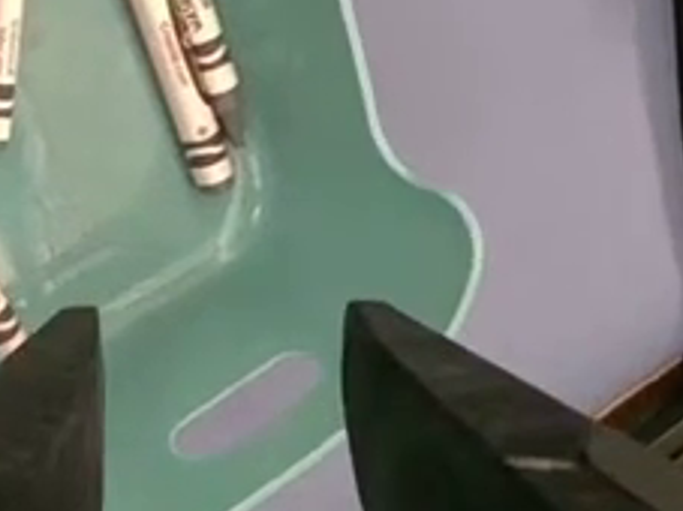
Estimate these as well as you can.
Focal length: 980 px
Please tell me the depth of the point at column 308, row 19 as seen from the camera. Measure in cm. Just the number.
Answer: 20.0
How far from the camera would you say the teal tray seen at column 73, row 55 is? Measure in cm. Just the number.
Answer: 19.5
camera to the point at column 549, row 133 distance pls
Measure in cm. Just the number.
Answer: 30.1
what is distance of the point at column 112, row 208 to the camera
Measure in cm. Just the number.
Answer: 21.0
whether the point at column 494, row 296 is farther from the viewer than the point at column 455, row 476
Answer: yep
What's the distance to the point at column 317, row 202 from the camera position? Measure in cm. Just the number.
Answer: 22.4
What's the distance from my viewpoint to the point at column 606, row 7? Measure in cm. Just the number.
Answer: 30.3
